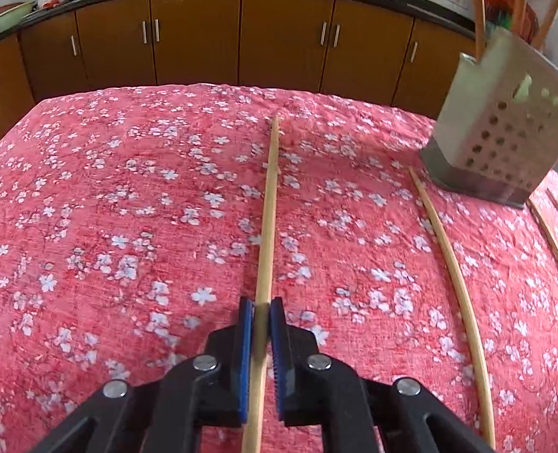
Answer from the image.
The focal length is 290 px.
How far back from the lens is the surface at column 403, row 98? About 1.258 m
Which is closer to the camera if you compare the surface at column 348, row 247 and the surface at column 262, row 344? The surface at column 262, row 344
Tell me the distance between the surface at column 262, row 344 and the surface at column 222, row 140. About 0.157 m
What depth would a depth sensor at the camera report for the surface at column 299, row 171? About 0.199 m
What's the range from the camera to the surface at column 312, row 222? About 0.169 m
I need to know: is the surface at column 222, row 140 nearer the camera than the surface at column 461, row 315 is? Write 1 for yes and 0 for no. 0
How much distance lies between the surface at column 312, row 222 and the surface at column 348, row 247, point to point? About 0.025 m
